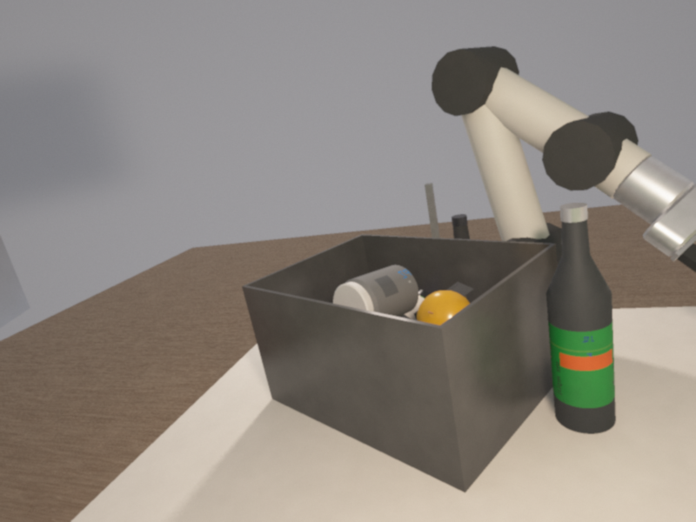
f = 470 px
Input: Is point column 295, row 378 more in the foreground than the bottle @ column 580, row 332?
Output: No.
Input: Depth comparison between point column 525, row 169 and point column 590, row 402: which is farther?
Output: point column 525, row 169
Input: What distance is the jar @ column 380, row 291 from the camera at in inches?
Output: 27.9
